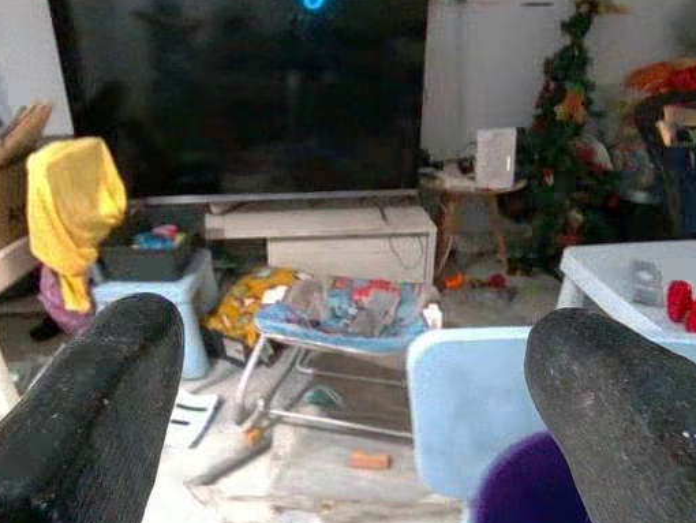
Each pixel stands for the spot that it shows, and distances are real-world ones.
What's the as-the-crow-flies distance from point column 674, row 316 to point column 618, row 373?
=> Just about 100.8 cm.
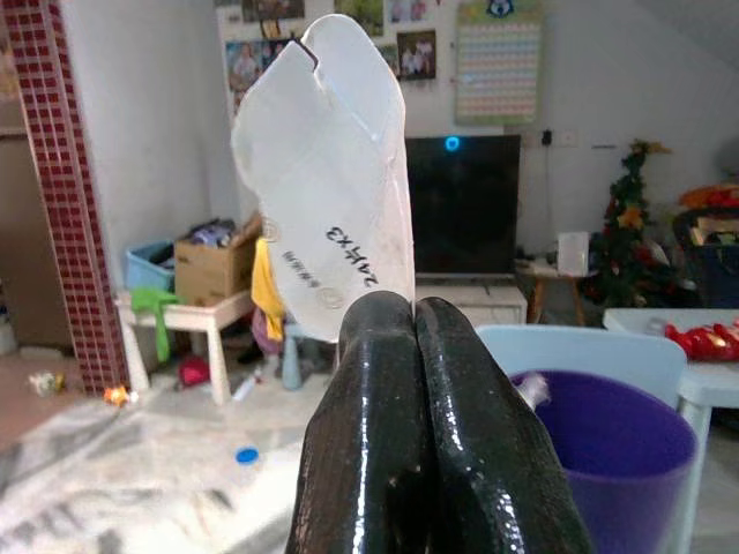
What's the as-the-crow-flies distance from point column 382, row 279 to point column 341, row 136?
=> Just about 4.4 cm.
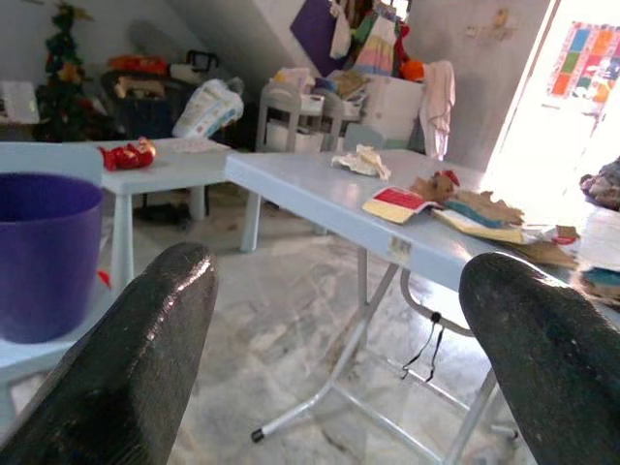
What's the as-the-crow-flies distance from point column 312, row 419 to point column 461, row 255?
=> Just about 83.7 cm.
